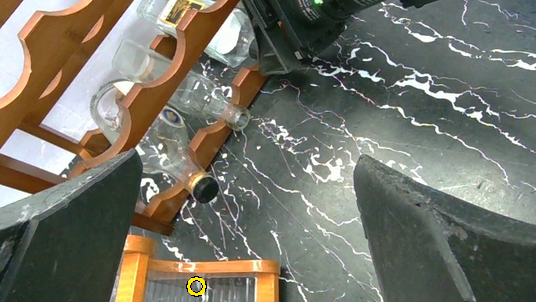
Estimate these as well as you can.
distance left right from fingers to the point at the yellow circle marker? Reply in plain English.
I'd say 2.3 inches left.

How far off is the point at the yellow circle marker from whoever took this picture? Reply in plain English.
Looks like 15.6 inches.

